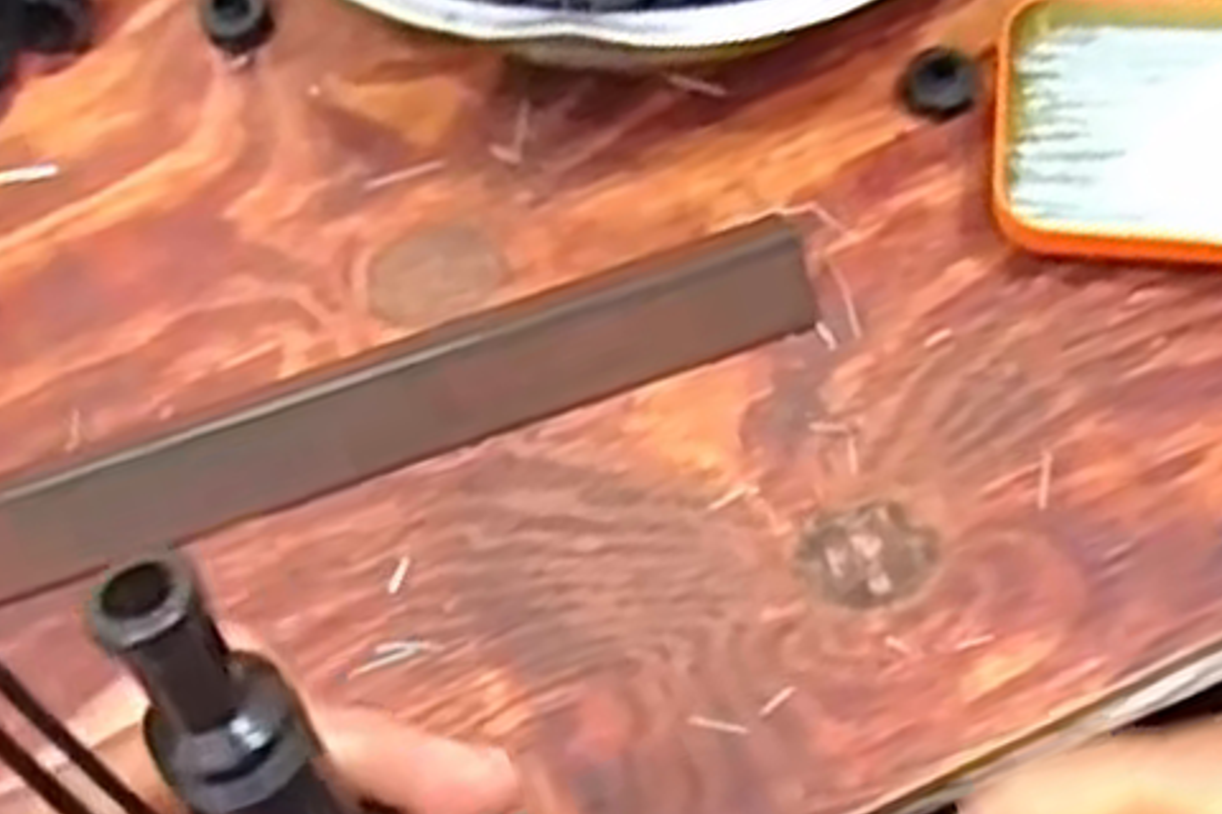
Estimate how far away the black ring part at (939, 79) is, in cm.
48.4
